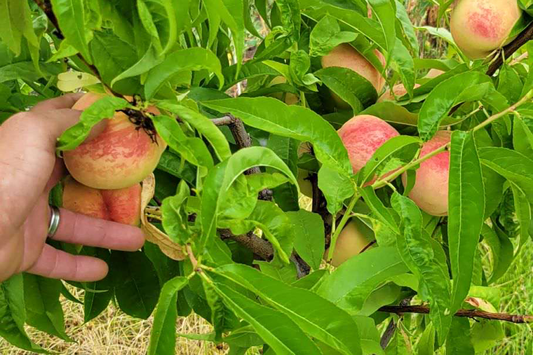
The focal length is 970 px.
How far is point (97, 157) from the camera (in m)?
0.634
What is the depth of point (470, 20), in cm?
78.3
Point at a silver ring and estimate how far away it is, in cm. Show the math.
Location: (53, 221)
Endpoints: (51, 237), (55, 206)
Apparent size = sqrt((55 - 51)^2 + (237 - 206)^2) = 31 px
True size ≈ 2.3 cm
Depth = focal length * true size / apparent size = 970 * 2.3 / 31 = 72.0 cm
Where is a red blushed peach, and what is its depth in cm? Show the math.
Location: (114, 152)
Endpoints: (63, 156), (164, 149)
Apparent size = sqrt((164 - 63)^2 + (156 - 149)^2) = 101 px
True size ≈ 6.7 cm
Depth = focal length * true size / apparent size = 970 * 6.7 / 101 = 64.3 cm
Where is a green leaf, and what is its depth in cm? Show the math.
Location: (463, 212)
Endpoints: (454, 312), (465, 132)
Apparent size = sqrt((465 - 454)^2 + (312 - 132)^2) = 180 px
True size ≈ 11.0 cm
Depth = focal length * true size / apparent size = 970 * 11.0 / 180 = 59.3 cm
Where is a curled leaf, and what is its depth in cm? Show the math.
Location: (152, 229)
Endpoints: (143, 181), (175, 260)
Apparent size = sqrt((175 - 143)^2 + (260 - 181)^2) = 85 px
True size ≈ 6.0 cm
Depth = focal length * true size / apparent size = 970 * 6.0 / 85 = 68.5 cm
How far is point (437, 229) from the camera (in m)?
0.810
